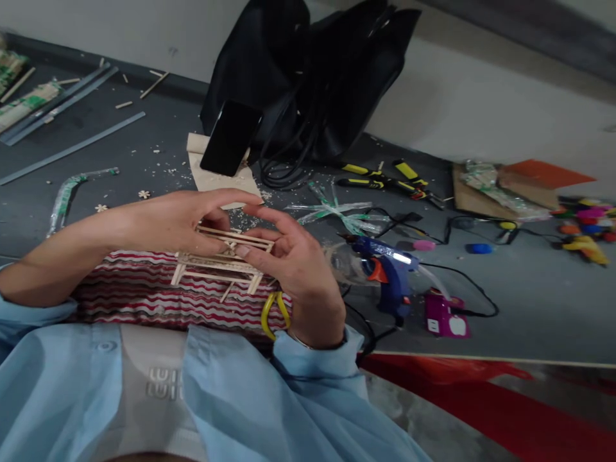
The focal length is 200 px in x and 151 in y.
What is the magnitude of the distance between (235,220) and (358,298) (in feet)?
0.987

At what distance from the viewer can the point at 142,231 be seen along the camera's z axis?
111mm

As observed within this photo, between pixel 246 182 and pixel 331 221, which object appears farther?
pixel 331 221

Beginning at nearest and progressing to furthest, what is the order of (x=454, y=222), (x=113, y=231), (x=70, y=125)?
(x=113, y=231) < (x=70, y=125) < (x=454, y=222)

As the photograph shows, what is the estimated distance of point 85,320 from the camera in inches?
6.75

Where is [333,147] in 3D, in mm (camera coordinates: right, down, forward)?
(41, -212, 446)

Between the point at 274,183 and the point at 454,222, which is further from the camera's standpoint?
the point at 454,222

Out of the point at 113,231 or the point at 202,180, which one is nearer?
the point at 113,231

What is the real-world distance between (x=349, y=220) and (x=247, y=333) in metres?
0.338

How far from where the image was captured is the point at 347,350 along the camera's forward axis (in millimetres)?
290

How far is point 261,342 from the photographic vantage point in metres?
0.334

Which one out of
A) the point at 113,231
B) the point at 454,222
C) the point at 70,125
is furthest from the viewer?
the point at 454,222

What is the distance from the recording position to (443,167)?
765 mm

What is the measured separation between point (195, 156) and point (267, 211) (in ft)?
0.793

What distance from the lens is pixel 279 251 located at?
23.7 centimetres

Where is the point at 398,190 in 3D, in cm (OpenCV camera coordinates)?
(19.6, -13.1, 63.7)

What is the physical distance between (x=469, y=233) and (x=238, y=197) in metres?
0.706

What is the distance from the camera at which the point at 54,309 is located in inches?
5.08

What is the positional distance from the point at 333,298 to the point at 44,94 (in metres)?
0.576

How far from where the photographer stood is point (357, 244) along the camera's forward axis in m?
0.307

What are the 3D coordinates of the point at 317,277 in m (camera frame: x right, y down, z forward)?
(0.007, 0.056, 0.212)

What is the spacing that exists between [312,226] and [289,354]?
28.4 centimetres

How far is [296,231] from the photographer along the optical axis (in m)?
0.219
